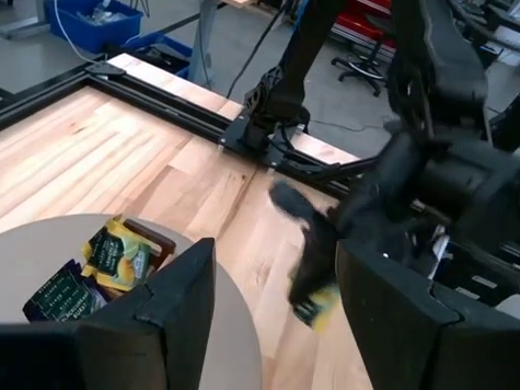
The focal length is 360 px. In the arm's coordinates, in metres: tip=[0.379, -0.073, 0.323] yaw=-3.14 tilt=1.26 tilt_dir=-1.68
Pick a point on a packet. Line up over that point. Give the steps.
Packet: pixel (117, 249)
Going straight down, the gripper lands: below the image
Gap right in the image ≈ -0.075 m
Gap up in the image ≈ 0.193 m
Image right, in the arm's axes = (cos(yaw), sin(yaw)) = (cos(-3.14), sin(-3.14)) = (-1.000, -0.002)
Image up, in the arm's axes = (-sin(yaw), cos(yaw)) = (0.002, -1.000)
Move = gap right * image right + gap up * image up = -0.075 * (-1.000, -0.002) + 0.193 * (0.002, -1.000) = (0.075, -0.193) m
New position = tip + move = (0.379, -0.073) + (0.075, -0.193) = (0.454, -0.266) m
Length of the move = sqrt(0.075^2 + (-0.193)^2) = 0.207 m
Lined up before the move (within 0.02 m)? 0.207 >= 0.02, so no
